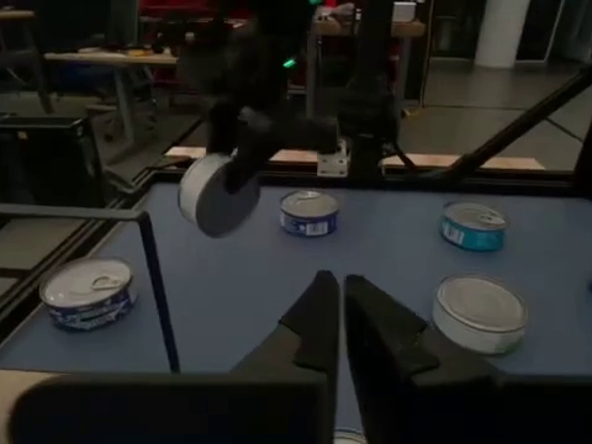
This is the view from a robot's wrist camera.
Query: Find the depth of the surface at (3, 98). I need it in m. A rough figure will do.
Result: 3.46 m
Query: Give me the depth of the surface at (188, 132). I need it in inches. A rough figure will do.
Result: 136 in
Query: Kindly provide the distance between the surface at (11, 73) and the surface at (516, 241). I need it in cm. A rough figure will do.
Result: 407 cm
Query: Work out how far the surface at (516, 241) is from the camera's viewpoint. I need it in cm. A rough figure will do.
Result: 53 cm
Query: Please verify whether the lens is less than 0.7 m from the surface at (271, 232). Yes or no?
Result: yes
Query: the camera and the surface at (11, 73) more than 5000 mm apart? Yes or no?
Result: no
